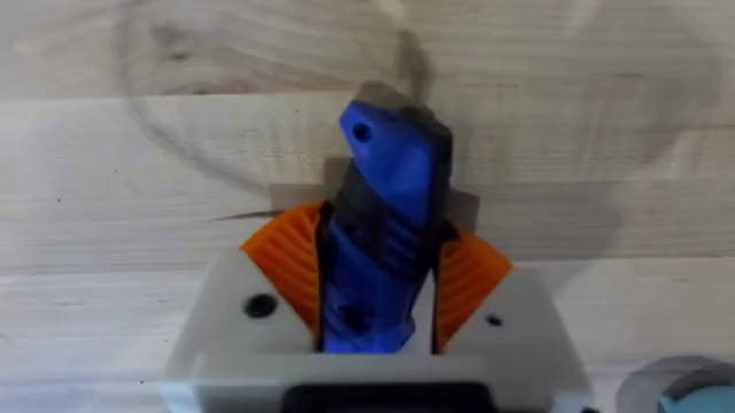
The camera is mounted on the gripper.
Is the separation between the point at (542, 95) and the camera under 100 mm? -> No
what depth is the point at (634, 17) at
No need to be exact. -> Approximately 157 mm
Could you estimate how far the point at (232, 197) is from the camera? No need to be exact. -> Approximately 196 mm
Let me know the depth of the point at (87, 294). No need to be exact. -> Approximately 225 mm
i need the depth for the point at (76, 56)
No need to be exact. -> Approximately 163 mm
